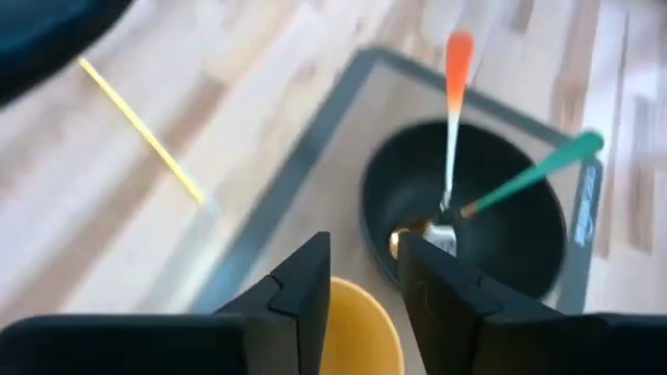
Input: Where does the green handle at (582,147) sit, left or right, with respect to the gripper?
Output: Right.
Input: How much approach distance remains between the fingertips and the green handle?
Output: 5.4 in.
